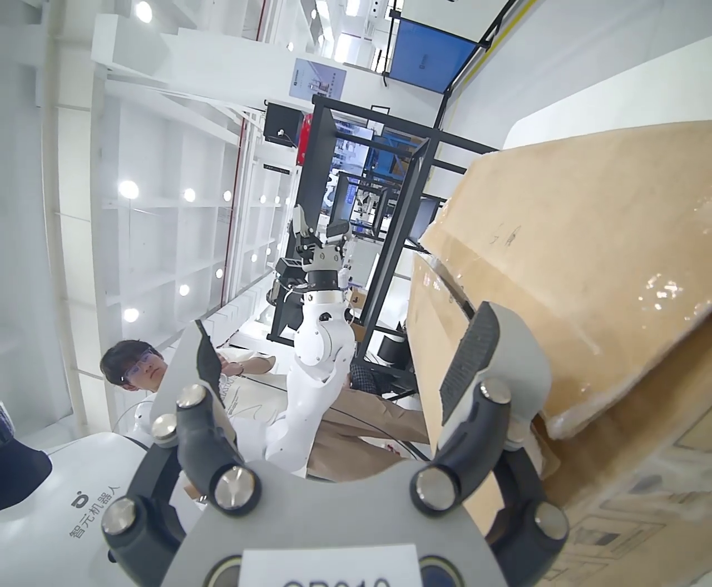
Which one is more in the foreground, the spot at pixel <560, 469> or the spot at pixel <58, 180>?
That would be the spot at pixel <560, 469>.
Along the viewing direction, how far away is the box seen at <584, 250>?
That's 0.115 m.
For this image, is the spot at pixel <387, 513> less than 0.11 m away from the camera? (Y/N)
Y
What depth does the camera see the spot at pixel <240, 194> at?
Close to 5.595 m.
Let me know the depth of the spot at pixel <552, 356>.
Roughly 0.113 m from the viewpoint.
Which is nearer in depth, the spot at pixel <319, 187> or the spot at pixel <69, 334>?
The spot at pixel <319, 187>, by the look of it.
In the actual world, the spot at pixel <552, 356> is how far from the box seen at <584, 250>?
Approximately 0.050 m.
